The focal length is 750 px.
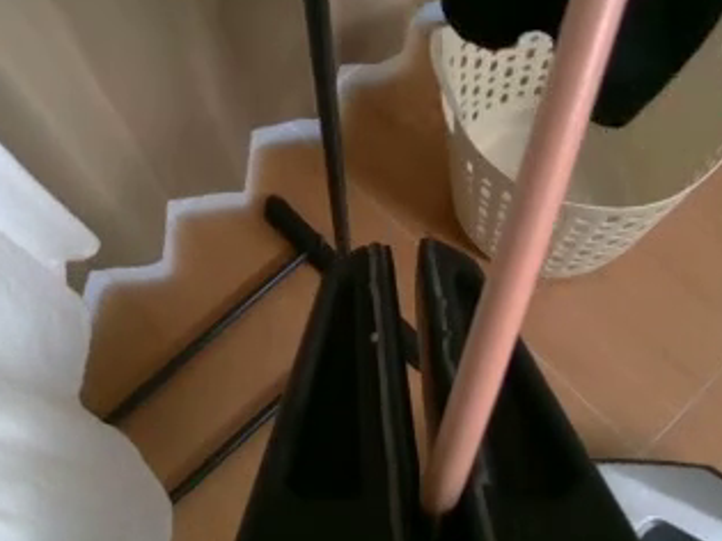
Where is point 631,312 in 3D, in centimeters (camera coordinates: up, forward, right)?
(-7.2, 126.5, 45.6)

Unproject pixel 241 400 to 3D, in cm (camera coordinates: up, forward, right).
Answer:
(-21.1, 120.5, -19.4)

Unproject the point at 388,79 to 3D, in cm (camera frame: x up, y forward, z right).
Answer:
(35.4, 140.6, 5.1)

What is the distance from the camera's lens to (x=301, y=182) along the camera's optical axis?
1352 millimetres

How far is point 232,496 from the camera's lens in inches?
45.23

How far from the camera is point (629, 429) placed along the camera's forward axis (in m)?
1.181

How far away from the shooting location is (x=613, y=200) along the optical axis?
1.277 meters

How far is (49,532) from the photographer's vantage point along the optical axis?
53.5cm

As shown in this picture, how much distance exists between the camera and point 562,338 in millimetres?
1250

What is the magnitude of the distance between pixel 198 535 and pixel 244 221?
54.2 cm

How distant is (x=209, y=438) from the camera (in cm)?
117.9

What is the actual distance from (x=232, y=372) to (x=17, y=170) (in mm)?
584

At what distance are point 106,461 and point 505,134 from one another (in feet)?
2.687

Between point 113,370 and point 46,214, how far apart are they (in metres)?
0.509

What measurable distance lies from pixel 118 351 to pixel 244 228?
30.6 centimetres

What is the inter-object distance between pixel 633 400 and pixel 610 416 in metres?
0.047

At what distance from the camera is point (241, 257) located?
1.309 m

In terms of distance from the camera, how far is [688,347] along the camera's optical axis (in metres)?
1.235
